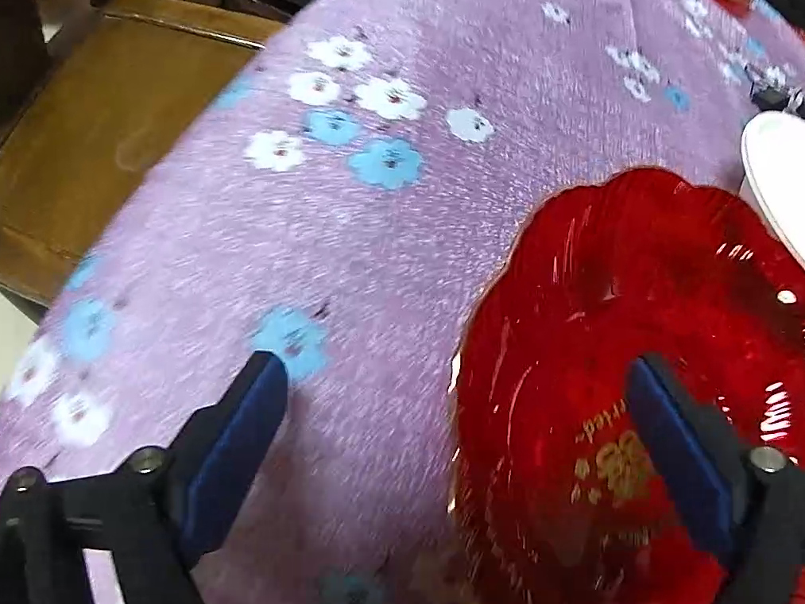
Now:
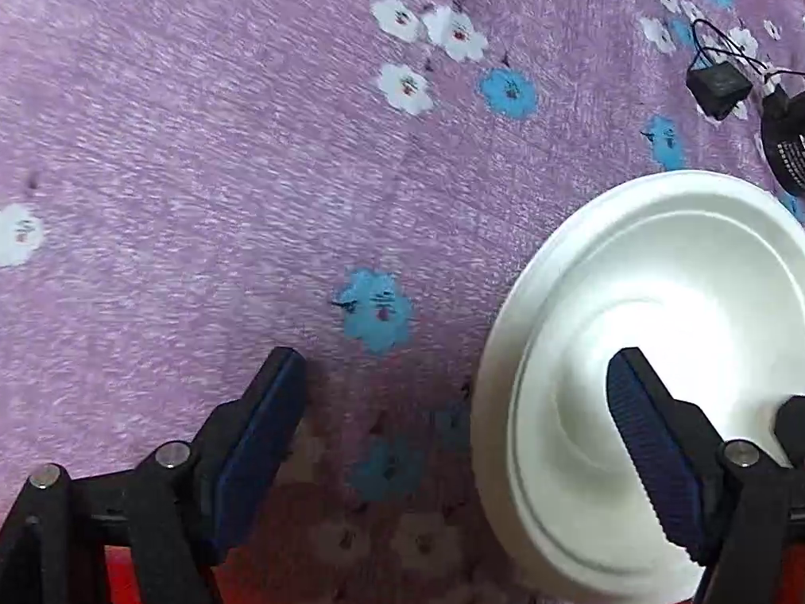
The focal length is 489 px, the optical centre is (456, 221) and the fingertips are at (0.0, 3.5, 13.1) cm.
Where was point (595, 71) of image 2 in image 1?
[707, 91]
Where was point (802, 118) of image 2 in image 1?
out of view
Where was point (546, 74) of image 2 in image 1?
[687, 91]
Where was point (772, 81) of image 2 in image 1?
[799, 97]
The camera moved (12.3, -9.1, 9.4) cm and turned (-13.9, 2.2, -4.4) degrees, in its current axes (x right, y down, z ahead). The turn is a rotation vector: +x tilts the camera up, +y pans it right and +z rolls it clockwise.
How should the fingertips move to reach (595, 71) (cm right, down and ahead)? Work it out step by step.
Same point in image 1: (707, 91)
Lens distortion: too large to triangulate
Depth by eye ~ 20.1 cm
Right of the camera ~ 6.1 cm
Down from the camera ~ -6.6 cm
Offset = (right, down, depth) - fingertips = (6.1, -6.6, 20.1) - (0.0, 3.5, 13.1) = (6.1, -10.1, 7.0) cm
If I closed now, would that point be between the fingertips? no
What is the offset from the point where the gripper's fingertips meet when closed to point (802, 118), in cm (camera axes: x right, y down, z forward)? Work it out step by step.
Same point in image 1: out of view, so can't triangulate
Depth by eye ~ 22.6 cm
Right of the camera ~ 19.9 cm
Down from the camera ~ -5.9 cm
Offset = (right, down, depth) - fingertips = (19.9, -5.9, 22.6) - (0.0, 3.5, 13.1) = (19.9, -9.4, 9.5) cm
If I closed now, would that point be between the fingertips? no
